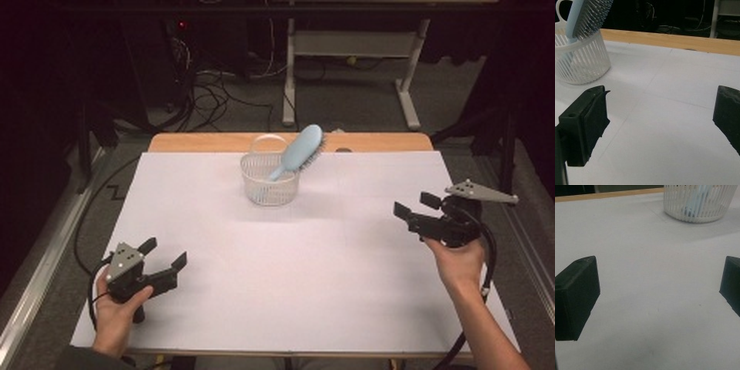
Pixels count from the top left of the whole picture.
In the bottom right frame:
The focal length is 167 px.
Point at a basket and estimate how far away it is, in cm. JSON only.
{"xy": [699, 203], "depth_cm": 27.0}
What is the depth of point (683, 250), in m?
0.233
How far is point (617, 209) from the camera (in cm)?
32.0
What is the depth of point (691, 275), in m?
0.196
